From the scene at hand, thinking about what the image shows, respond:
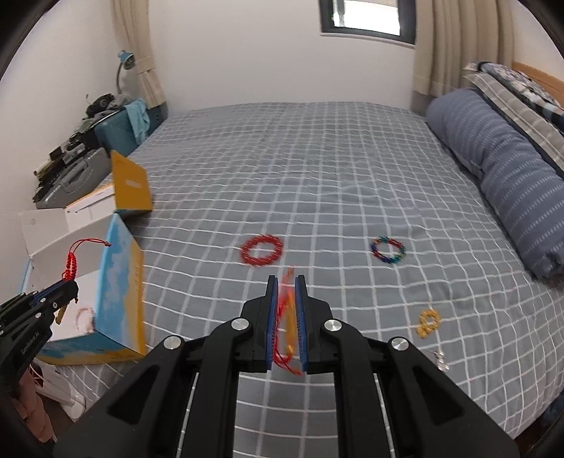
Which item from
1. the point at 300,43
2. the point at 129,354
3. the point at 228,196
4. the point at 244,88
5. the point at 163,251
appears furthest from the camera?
the point at 244,88

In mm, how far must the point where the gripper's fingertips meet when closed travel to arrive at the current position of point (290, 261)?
234

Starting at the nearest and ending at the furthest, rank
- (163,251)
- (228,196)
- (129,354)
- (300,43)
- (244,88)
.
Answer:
(129,354), (163,251), (228,196), (300,43), (244,88)

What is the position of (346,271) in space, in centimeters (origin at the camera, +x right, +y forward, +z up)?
(9.4, 33.9, -6.7)

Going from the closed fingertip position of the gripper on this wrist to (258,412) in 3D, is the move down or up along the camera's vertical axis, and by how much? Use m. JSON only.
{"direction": "down", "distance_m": 0.185}

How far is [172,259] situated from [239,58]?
106.9 centimetres

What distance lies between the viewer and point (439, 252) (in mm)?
346

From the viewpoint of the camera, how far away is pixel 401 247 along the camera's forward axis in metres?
0.368

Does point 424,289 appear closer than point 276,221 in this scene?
Yes

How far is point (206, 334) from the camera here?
27.3 centimetres

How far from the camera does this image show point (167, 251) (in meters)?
0.390

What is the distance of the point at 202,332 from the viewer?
0.904 feet

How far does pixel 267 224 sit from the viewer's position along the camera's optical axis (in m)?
0.438

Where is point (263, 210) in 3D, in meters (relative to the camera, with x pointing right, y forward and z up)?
(-0.054, 0.473, 0.042)

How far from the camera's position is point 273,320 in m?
0.083

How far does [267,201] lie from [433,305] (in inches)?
15.91

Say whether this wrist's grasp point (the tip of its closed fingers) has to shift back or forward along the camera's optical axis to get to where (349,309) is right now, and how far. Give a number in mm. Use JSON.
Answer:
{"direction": "forward", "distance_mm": 161}

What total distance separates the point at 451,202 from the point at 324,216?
36.9 centimetres

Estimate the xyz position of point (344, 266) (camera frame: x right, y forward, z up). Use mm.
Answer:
(94, 346, -60)

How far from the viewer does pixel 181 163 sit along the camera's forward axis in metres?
0.705

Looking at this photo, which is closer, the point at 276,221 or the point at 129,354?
the point at 129,354

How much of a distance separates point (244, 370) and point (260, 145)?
77.1 cm

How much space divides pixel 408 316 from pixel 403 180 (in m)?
0.415

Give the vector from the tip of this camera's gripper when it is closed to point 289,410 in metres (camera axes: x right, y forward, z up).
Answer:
(0.000, 0.065, -0.181)

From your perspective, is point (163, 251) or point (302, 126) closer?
point (163, 251)

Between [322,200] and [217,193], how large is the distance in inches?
10.47

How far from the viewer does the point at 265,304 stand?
91 mm
